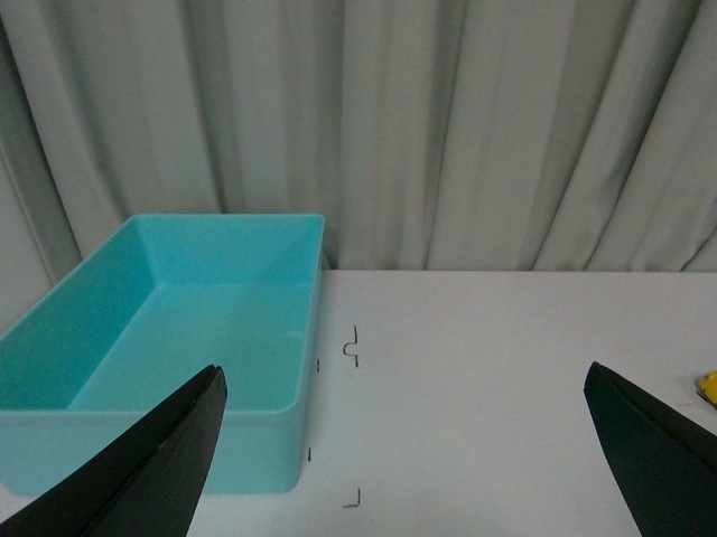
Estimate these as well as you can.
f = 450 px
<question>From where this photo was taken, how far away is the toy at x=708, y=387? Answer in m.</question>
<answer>Close to 0.44 metres.</answer>
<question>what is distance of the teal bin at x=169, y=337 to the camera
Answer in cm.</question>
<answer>About 50 centimetres from the camera.</answer>
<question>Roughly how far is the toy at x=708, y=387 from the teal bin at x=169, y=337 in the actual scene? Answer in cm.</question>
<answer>About 56 centimetres, straight-line.</answer>
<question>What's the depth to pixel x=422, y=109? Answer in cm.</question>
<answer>Roughly 46 centimetres from the viewpoint.</answer>
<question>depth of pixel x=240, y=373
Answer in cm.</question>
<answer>45 centimetres.</answer>
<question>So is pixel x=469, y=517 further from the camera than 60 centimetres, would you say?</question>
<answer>No</answer>
